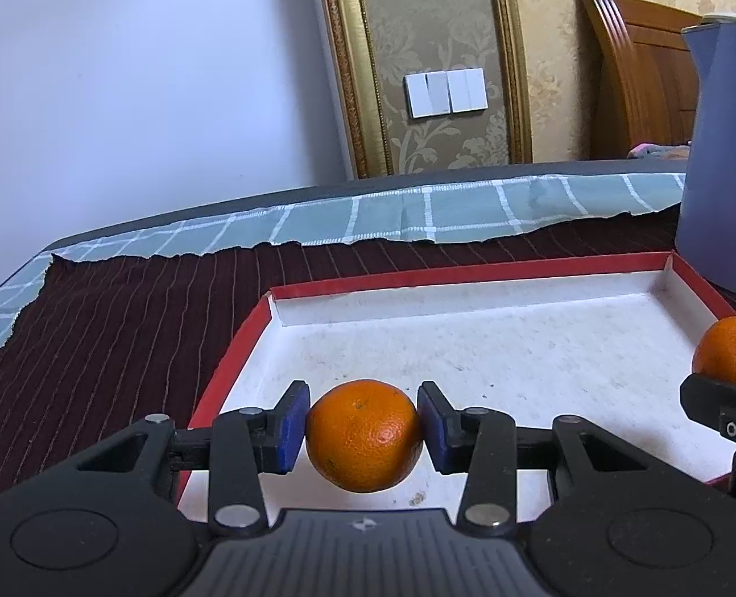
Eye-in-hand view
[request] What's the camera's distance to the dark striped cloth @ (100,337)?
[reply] ~35.6 centimetres
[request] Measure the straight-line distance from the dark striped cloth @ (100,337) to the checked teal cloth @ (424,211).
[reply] ~37.8 centimetres
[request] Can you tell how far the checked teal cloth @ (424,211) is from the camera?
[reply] ~48.8 centimetres
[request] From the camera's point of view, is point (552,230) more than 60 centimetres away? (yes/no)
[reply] no
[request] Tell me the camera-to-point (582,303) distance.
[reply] ~28.9 centimetres
